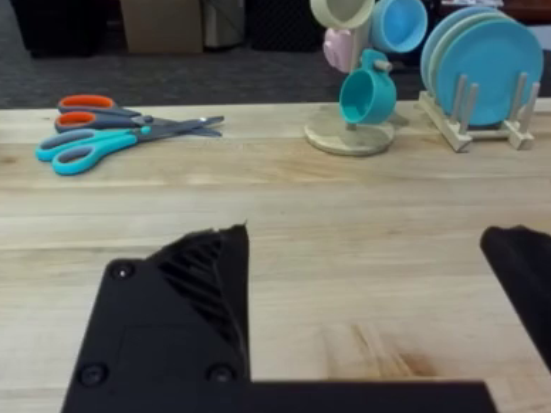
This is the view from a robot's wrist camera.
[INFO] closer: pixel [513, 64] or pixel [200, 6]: Pixel [513, 64].
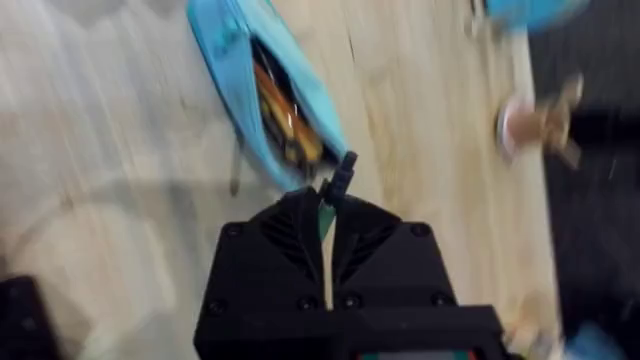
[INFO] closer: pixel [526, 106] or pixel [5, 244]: Pixel [5, 244].
